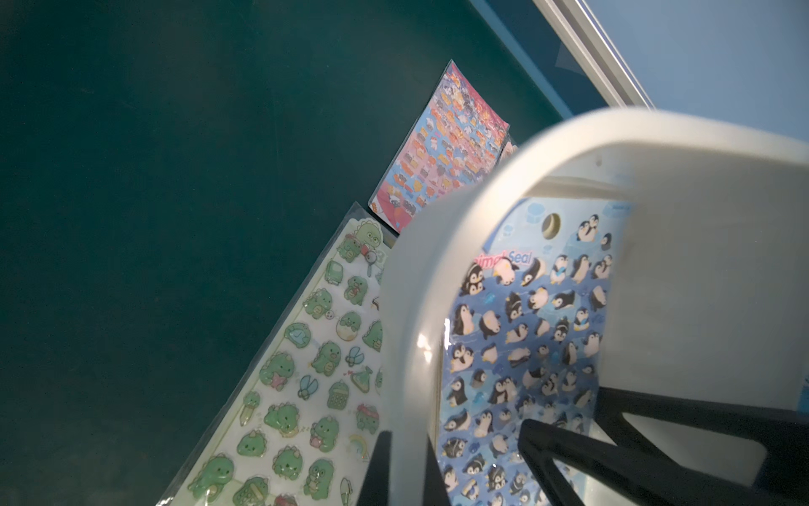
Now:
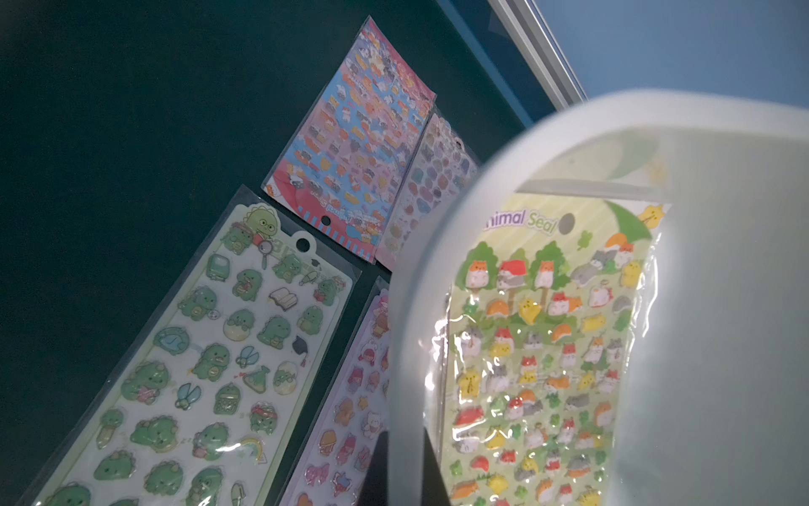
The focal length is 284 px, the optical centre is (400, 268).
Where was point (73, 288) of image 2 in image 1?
[231, 281]
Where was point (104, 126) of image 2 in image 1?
[259, 153]
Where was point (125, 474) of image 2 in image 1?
[259, 453]
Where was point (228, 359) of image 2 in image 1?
[339, 357]
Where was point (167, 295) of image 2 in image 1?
[295, 294]
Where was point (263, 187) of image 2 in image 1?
[369, 205]
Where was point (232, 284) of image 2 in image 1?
[344, 289]
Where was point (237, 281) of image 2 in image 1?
[348, 285]
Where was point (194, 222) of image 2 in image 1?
[317, 232]
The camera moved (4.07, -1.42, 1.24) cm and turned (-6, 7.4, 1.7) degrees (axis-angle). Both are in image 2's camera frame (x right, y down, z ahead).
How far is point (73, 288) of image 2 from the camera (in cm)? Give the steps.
Match in image 1: (231, 281)
Lens distortion: small
Without the rotation = (231, 281) rotated by (6, -7.4, -1.7) degrees = (177, 257)
Parallax in x = 177 − 73 = 104 px
Pixels from centre = 177 − 400 = -223 px
Depth = (focal length × move right − pixels from centre × move ahead) ÷ parallax = (284 × 4.07 − (-223) × 1.24) ÷ 104 = (1155.88 − (-276.52)) ÷ 104 = 1432.4 ÷ 104 = 13.8 cm
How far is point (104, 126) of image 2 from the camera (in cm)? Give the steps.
Match in image 1: (259, 153)
Lens distortion: small
Without the rotation = (259, 153) rotated by (6, -7.4, -1.7) degrees = (196, 111)
Parallax in x = 196 − 104 = 92 px
Pixels from centre = 196 − 400 = -204 px
Depth = (focal length × move right − pixels from centre × move ahead) ÷ parallax = (284 × 4.07 − (-204) × 1.24) ÷ 92 = (1155.88 − (-252.96)) ÷ 92 = 1408.84 ÷ 92 = 15.3 cm
